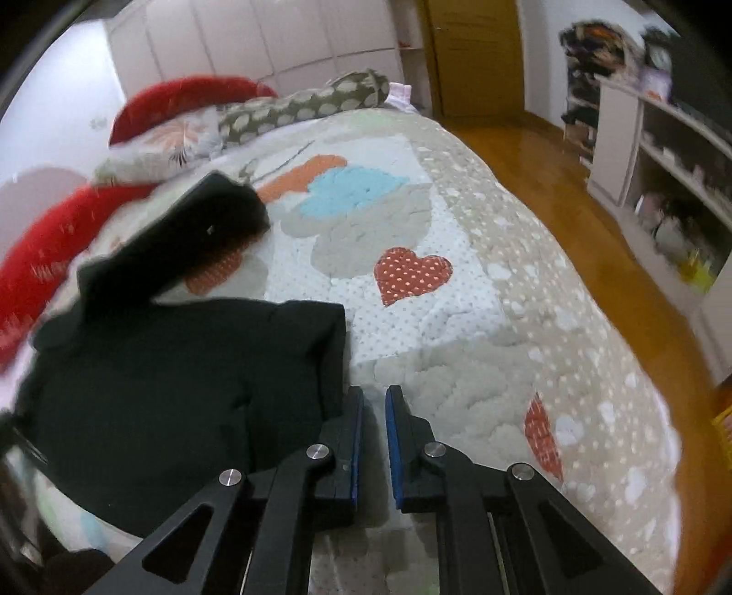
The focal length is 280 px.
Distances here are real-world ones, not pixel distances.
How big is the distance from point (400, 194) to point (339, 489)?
21.7cm

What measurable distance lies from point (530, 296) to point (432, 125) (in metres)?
0.404

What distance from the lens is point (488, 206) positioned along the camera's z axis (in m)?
0.203

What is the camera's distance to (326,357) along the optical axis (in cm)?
13.2

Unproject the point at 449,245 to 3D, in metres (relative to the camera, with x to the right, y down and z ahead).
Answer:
(0.053, -0.052, 0.173)

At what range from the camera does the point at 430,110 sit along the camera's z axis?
201.2cm

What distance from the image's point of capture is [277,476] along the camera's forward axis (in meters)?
0.066

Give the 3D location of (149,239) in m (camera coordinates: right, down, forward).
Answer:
(-0.167, -0.066, 0.163)

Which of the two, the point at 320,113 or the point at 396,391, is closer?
the point at 396,391

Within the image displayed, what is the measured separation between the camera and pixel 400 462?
0.076 meters

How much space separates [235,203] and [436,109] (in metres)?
2.728

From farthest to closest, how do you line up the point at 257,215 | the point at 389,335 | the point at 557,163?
the point at 557,163 → the point at 257,215 → the point at 389,335

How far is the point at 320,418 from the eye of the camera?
113 millimetres

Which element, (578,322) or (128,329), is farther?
(128,329)

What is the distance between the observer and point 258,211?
0.212m

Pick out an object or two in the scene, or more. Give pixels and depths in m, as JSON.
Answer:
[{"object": "pants", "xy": [174, 375], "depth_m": 0.145}, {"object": "quilt", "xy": [458, 330], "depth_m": 0.136}]

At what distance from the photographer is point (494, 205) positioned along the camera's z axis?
0.207 meters

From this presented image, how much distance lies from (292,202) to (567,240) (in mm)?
1181
